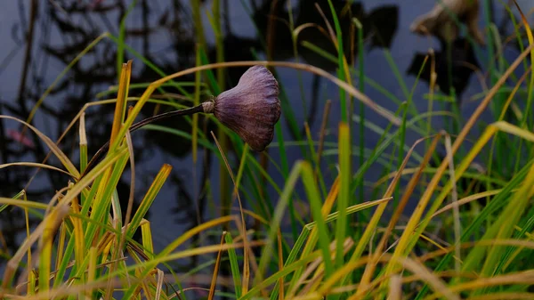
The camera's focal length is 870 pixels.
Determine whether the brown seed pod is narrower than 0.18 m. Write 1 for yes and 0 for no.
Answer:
1
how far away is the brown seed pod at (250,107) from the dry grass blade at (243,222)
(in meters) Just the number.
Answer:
0.13
